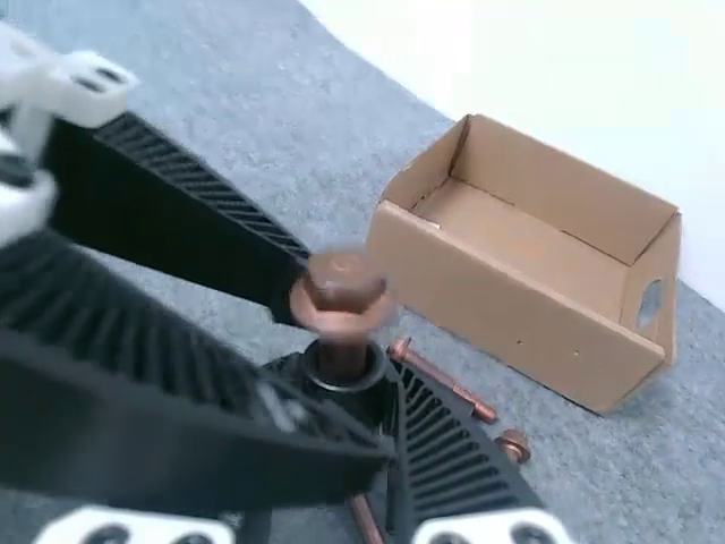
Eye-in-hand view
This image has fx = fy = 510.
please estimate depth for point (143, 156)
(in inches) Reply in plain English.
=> 3.8 in, roughly.
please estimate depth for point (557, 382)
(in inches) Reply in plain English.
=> 12.8 in, roughly.
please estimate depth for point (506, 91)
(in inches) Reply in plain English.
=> 20.5 in, roughly.
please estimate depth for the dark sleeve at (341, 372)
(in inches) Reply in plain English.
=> 4.3 in, roughly.
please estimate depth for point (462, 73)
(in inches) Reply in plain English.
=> 21.7 in, roughly.
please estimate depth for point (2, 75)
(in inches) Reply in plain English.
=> 3.0 in, roughly.
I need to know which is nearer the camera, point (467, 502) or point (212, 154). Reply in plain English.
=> I'd say point (467, 502).
